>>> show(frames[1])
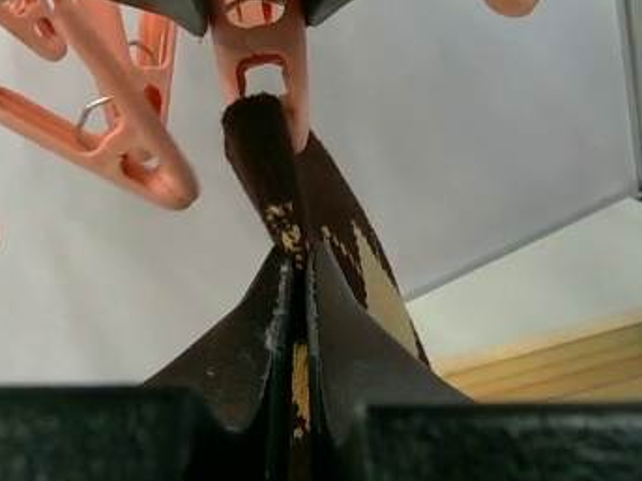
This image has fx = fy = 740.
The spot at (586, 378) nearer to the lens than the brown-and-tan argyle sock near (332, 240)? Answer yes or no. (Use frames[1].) no
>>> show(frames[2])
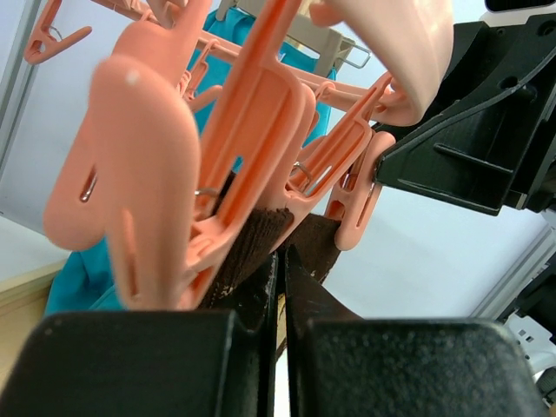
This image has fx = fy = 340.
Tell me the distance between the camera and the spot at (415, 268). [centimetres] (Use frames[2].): 72.0 centimetres
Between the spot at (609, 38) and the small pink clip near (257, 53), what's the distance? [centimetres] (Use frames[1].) 63.9 centimetres
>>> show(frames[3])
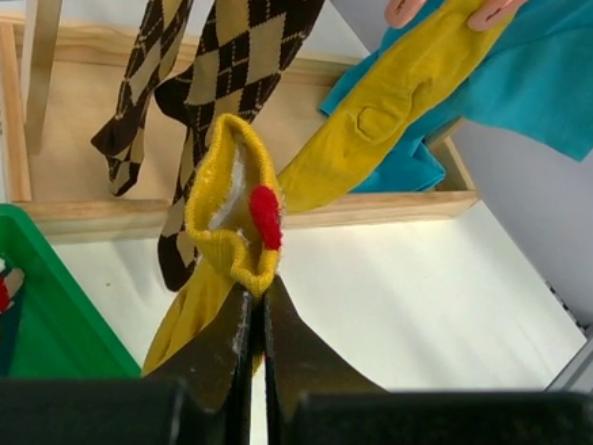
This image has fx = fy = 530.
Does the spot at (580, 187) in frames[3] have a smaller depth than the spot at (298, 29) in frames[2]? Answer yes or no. no
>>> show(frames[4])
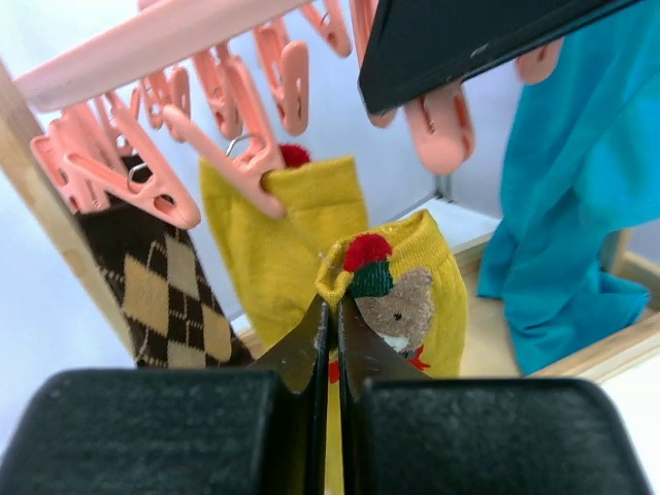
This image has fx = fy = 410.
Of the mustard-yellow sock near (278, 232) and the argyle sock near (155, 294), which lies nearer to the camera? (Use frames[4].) the mustard-yellow sock
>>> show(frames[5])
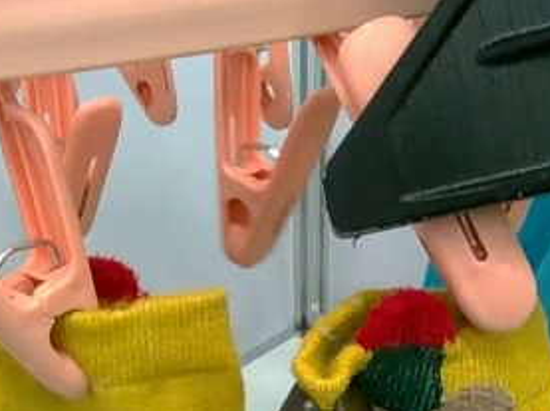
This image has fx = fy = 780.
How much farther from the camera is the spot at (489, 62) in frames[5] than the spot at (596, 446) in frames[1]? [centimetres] 9.2 centimetres
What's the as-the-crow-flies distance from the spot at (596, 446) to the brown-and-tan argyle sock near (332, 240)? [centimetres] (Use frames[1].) 10.9 centimetres
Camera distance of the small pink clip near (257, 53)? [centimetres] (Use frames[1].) 15.4 centimetres
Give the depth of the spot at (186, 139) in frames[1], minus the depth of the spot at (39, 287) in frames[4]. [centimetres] 11.4 centimetres
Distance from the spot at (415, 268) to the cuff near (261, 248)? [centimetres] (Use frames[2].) 68.5 centimetres
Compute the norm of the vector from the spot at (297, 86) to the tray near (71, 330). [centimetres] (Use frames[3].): 45.6 centimetres
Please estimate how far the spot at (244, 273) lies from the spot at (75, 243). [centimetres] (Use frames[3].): 39.6 centimetres
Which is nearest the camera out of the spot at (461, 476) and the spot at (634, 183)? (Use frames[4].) the spot at (461, 476)
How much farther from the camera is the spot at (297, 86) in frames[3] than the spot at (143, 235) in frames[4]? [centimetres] 49.2 centimetres
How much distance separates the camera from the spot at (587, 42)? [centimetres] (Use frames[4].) 37.3 centimetres
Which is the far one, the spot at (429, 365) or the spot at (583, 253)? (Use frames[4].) the spot at (583, 253)
